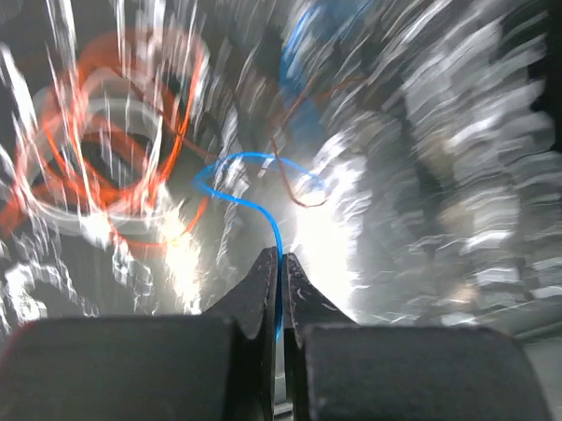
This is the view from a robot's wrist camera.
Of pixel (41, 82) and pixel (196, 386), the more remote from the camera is pixel (41, 82).
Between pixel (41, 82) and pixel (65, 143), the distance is 52 millimeters.
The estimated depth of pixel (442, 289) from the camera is 335 millimeters.
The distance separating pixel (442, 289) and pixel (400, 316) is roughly 47 millimeters.
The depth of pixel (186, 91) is 302 millimeters.
